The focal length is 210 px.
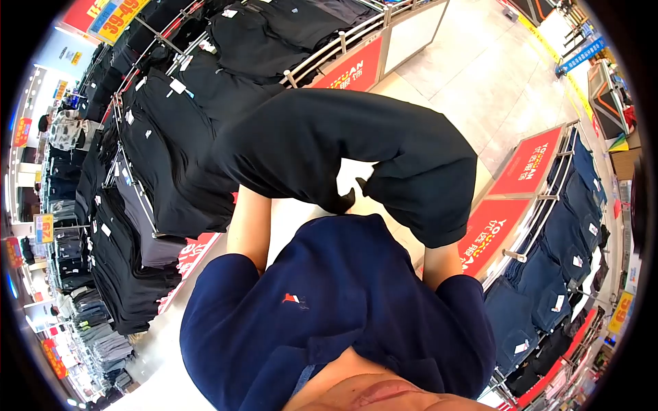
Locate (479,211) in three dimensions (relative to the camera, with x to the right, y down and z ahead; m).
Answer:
(1.012, 0.037, 1.127)

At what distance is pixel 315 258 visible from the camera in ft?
1.129

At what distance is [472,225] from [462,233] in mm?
1026

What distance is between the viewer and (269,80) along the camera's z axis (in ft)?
2.251

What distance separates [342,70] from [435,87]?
3.162 feet

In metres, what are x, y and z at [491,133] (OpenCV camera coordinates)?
(1.365, -0.600, 1.266)

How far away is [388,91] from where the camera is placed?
1.348 m

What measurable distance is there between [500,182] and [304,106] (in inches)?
61.68

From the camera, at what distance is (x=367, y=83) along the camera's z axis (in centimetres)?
116.5

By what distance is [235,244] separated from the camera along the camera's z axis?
376 mm

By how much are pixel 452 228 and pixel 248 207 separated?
1.183 feet

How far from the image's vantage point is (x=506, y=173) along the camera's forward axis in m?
1.113

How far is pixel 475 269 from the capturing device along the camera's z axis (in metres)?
0.768

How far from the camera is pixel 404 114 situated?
0.792 ft

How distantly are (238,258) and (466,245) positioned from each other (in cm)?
119.5

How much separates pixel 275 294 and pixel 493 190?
1.532 meters

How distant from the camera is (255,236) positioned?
0.380 m

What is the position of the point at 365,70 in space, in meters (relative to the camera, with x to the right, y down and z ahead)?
(0.225, -0.773, 1.009)
